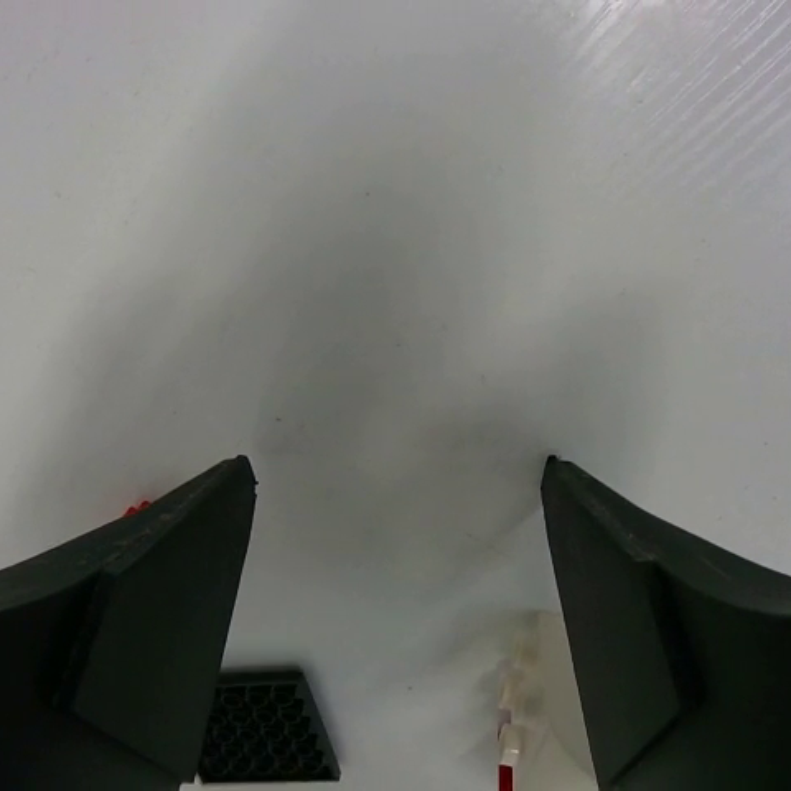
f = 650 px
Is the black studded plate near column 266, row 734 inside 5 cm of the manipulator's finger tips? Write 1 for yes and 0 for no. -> 0
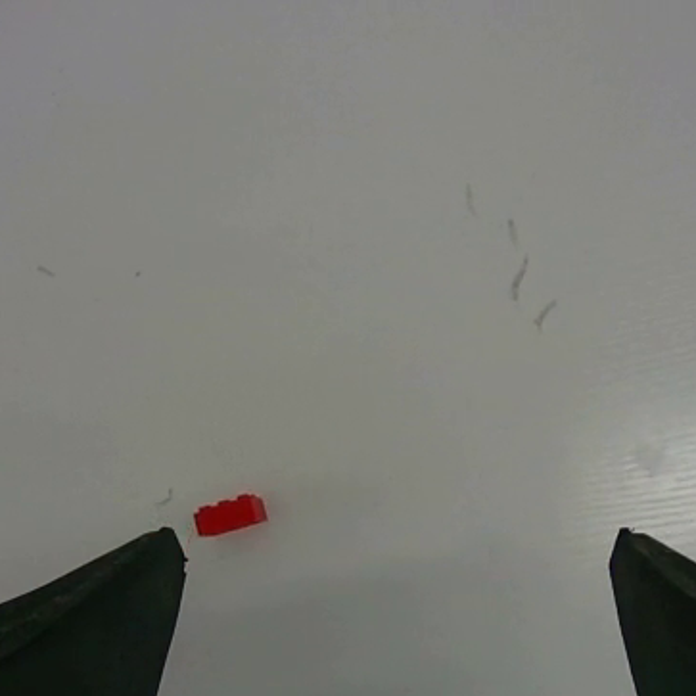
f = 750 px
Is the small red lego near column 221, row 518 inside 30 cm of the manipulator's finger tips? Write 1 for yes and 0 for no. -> 1
